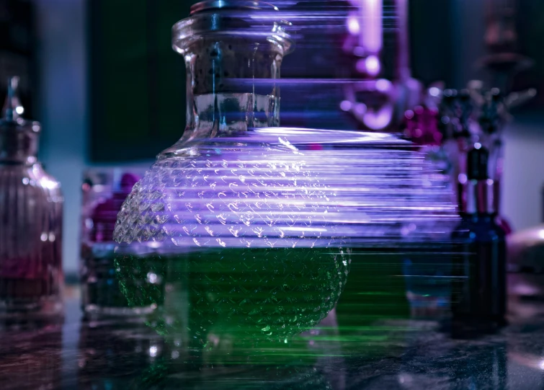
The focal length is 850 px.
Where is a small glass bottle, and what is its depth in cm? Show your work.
Position in the image: (479, 253)
Edge pixels: (478, 143), (480, 329)
Apparent size = √((480 − 478)² + (329 − 143)²) = 186 px
Real size ≈ 10.2 cm
Depth = focal length × real size ÷ apparent size = 850 × 10.2 ÷ 186 = 46.6 cm
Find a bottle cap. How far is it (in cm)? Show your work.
Position in the image: (478, 164)
Edge pixels: (476, 179), (478, 143)
Apparent size = √((478 − 476)² + (179 − 143)²) = 36 px
Real size ≈ 2.0 cm
Depth = focal length × real size ÷ apparent size = 850 × 2.0 ÷ 36 = 47.2 cm
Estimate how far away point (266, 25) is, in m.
0.370
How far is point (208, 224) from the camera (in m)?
0.355
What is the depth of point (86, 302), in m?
0.489
